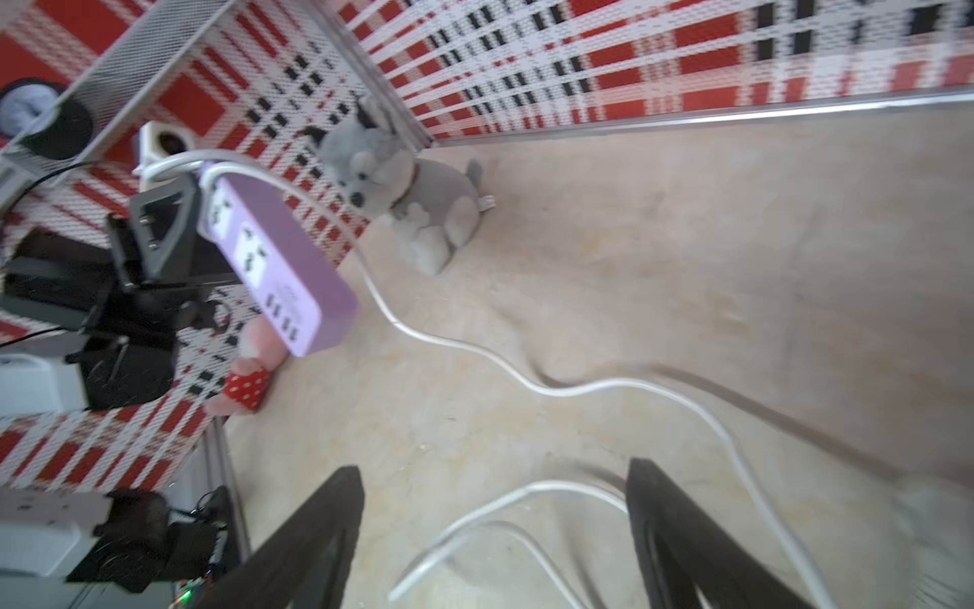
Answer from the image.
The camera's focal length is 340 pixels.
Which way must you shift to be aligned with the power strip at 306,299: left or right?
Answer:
left
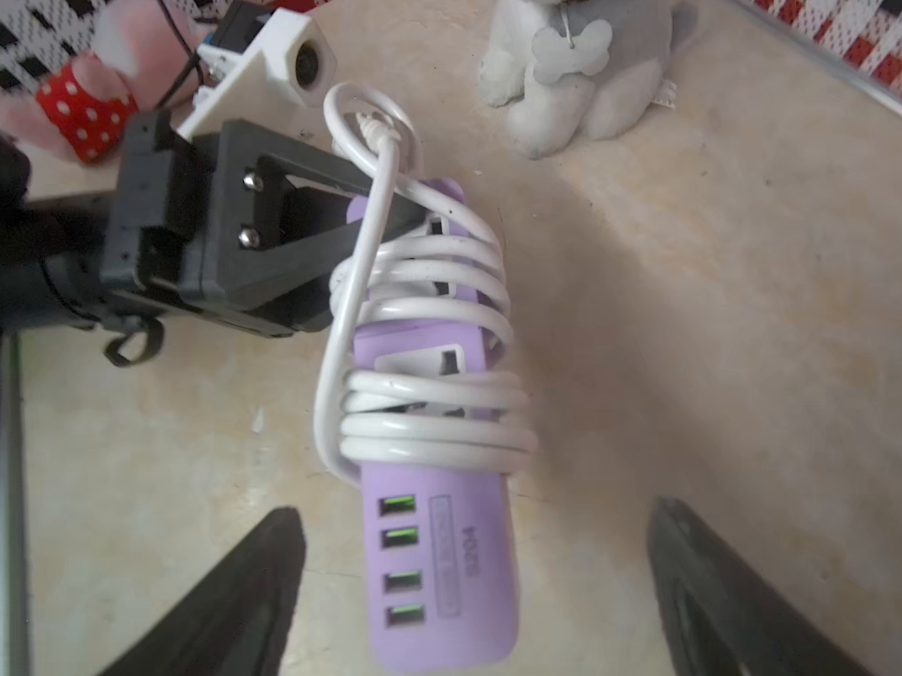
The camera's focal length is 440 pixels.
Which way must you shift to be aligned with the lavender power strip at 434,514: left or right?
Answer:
left
